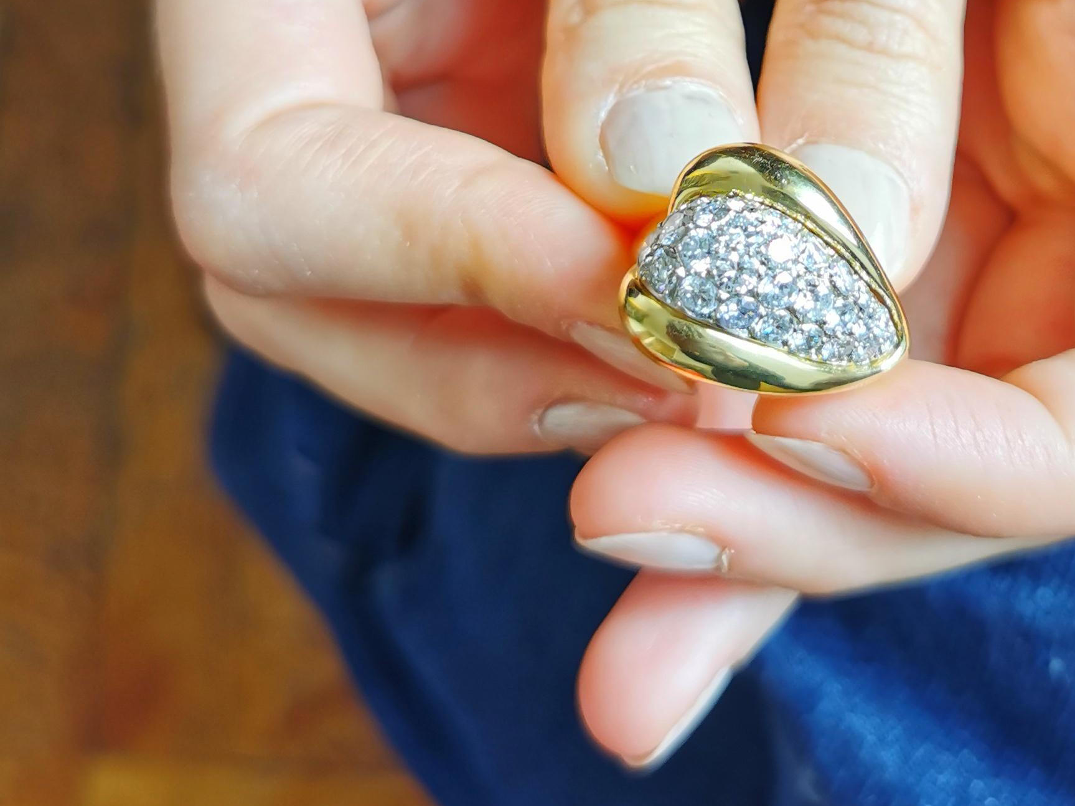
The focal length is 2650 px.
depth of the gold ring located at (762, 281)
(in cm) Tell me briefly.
The gold ring located at (762, 281) sits about 21.4cm away.
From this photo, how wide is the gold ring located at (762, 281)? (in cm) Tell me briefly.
Somewhere near 2.3cm.
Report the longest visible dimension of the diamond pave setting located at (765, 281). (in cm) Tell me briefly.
Around 2.1cm long.
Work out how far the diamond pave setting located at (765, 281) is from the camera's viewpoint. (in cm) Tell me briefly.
Looks like 21.4cm.
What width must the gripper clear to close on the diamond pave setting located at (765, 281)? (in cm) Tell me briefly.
About 1.1cm, judging by the image.
